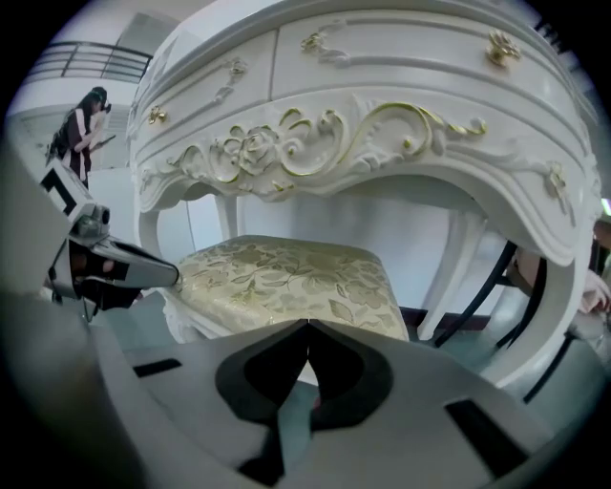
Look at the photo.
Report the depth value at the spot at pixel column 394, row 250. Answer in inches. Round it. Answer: 19 in
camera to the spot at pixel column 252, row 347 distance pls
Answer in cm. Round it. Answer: 6 cm
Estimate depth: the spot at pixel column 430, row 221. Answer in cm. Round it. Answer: 41 cm
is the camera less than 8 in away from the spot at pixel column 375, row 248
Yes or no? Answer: no
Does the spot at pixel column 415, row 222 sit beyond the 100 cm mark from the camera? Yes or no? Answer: no
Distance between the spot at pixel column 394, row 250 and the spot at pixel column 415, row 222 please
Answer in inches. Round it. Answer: 5 in
